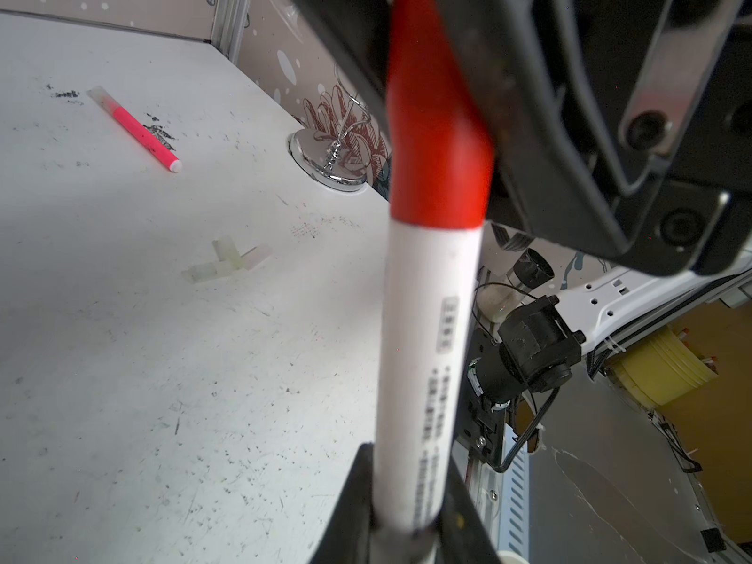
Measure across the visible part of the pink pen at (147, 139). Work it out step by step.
Real span ≈ 14.5 cm
Edges: (92, 88), (180, 170)
Span in the image = √((180 − 92)² + (170 − 88)²) = 120 px
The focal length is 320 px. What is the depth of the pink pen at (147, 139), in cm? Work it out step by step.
Depth = focal length × real span ÷ span in the image = 320 × 14.5 ÷ 120 = 38.7 cm
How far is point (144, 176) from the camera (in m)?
0.355
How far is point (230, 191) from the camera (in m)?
0.414
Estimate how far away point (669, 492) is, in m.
0.555
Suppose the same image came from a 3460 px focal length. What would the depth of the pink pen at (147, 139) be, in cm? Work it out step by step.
Depth = focal length × real span ÷ span in the image = 3460 × 14.5 ÷ 120 = 418.1 cm
